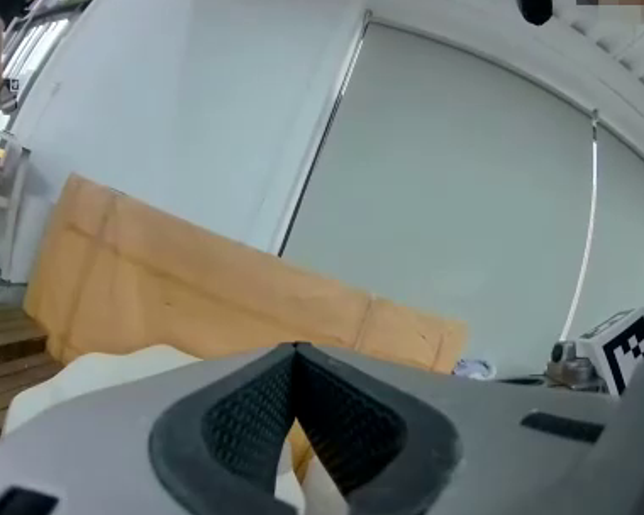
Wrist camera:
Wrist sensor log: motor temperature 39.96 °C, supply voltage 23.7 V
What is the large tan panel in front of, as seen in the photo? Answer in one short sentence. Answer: The tan panel is in front of a pale wall and a grey-green panel.
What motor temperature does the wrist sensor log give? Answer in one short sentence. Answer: The motor temperature is 39.96 °C.
Estimate the distance that separates the point at (410,205) and the spot at (88,382). Use centimetres. Round it. Answer in JSON. Answer: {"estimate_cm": 143}
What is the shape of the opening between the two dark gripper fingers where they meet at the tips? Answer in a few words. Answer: An upside-down V
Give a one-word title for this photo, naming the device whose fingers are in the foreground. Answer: Gripper
